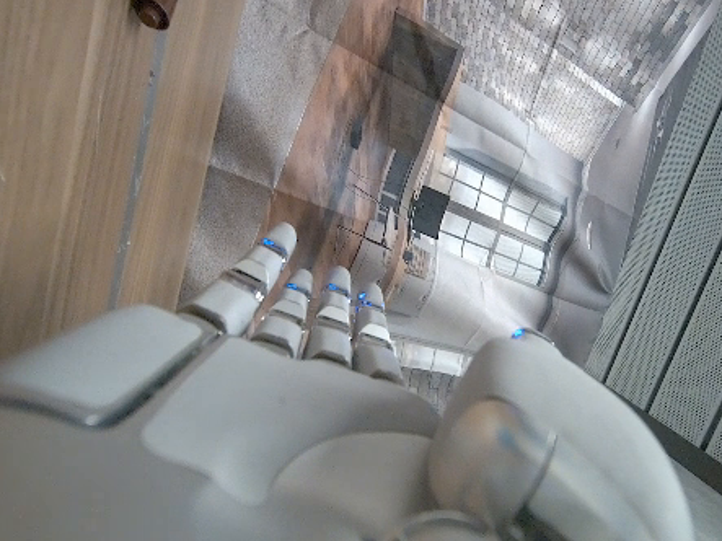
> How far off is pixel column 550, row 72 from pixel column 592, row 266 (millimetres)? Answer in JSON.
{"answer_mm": 366}
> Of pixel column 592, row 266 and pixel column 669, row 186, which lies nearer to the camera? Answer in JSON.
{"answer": "pixel column 592, row 266"}
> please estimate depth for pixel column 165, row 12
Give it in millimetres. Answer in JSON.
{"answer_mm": 213}
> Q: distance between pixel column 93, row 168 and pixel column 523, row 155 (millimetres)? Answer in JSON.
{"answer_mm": 618}
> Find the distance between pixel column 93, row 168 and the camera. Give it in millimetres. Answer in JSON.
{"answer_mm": 217}
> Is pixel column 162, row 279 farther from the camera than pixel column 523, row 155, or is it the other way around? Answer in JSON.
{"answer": "pixel column 523, row 155"}
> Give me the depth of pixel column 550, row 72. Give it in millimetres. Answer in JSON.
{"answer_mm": 616}
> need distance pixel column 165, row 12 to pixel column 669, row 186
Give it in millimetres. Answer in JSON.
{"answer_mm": 1727}
